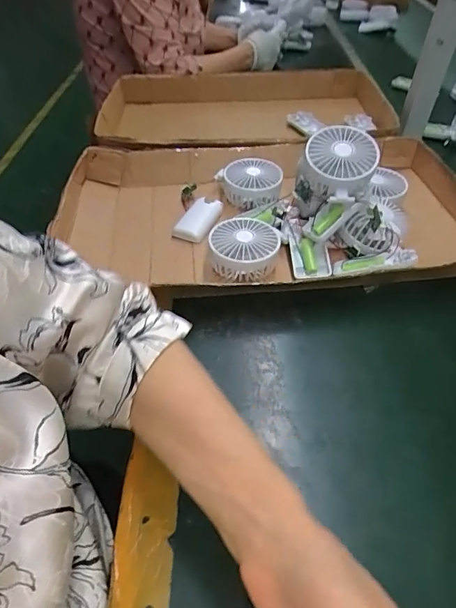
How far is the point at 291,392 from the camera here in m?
0.418

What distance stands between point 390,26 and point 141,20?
0.879 m

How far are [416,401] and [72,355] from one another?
12.63 inches

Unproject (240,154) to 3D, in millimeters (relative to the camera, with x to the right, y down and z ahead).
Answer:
(21, -244, 691)

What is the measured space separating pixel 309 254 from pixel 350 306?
8.4 centimetres

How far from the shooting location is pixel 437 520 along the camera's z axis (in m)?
0.338

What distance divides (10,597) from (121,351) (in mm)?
154

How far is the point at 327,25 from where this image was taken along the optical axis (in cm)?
131.5

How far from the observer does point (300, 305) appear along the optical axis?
0.513 meters

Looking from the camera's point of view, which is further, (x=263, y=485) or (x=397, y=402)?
(x=397, y=402)

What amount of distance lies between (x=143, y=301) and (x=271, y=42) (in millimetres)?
1071

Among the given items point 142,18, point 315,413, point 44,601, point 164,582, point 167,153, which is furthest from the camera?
point 142,18

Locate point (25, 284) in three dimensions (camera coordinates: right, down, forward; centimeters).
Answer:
(-11.9, -1.1, 25.0)

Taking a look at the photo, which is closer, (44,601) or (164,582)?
(44,601)

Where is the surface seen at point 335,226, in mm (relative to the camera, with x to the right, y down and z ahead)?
(131, -95, 518)

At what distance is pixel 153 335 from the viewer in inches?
12.51

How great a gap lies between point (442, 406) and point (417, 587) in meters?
0.165

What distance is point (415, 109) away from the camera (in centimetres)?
79.0

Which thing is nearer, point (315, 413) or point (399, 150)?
point (315, 413)

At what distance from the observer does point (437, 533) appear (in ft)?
1.089

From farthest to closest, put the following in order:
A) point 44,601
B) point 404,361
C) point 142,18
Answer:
point 142,18 > point 404,361 > point 44,601

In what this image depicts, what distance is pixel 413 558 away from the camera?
32.0 centimetres

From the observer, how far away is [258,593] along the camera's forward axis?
0.760 feet
